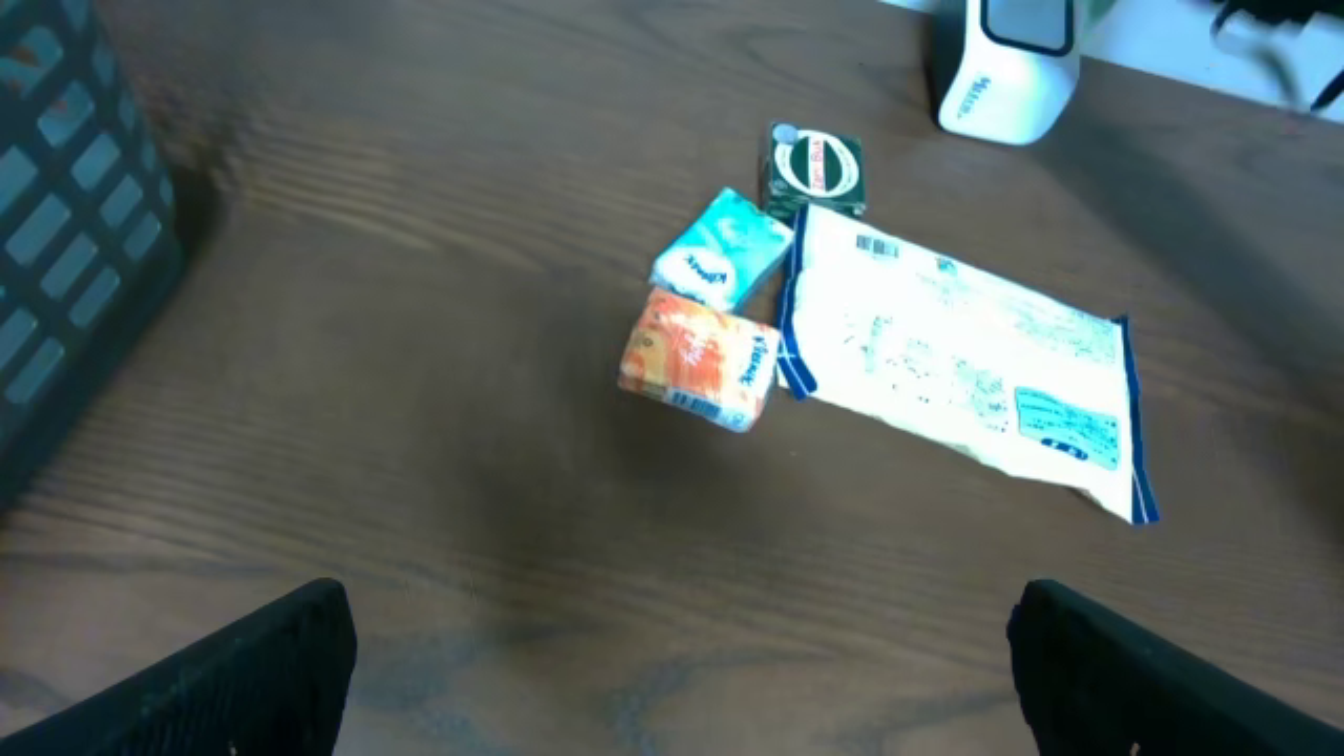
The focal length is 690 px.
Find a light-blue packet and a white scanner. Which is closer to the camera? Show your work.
Light-blue packet: pixel (717, 263), depth ≈ 37.0 cm
White scanner: pixel (1004, 40), depth ≈ 46.5 cm
Comparison: 37.0 < 46.5
Closer: light-blue packet
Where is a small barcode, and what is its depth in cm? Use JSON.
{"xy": [874, 244], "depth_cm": 38.4}
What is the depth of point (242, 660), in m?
0.08
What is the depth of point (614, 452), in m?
0.34
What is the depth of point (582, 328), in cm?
37.3
